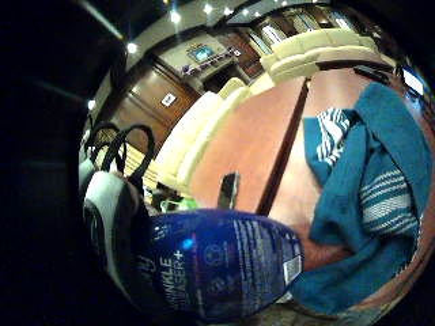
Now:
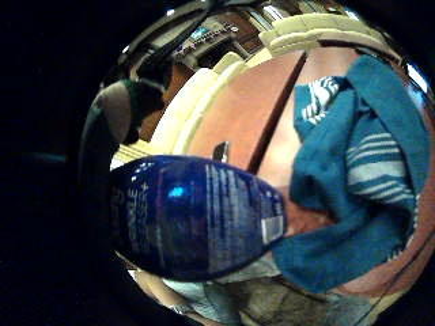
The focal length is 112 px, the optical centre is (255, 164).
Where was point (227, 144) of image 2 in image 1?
[237, 176]
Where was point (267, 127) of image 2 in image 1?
[277, 159]
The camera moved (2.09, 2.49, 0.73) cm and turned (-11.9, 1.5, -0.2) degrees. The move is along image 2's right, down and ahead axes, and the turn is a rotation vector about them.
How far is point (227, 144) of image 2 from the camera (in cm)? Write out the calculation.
Match in image 1: (237, 176)
Lens distortion: small
With the camera's turn undone = (237, 176) rotated by (11.9, -1.5, 0.2) degrees = (234, 153)
Parallax in y = 153 - 144 = 9 px, too small to triangulate
Estimated depth ≈ 33.9 cm
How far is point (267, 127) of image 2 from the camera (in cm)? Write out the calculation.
Match in image 1: (277, 159)
Lens distortion: small
With the camera's turn undone = (277, 159) rotated by (11.9, -1.5, 0.2) degrees = (275, 135)
Parallax in x = 275 - 267 = 8 px, too small to triangulate
Estimated depth ≈ 27.6 cm
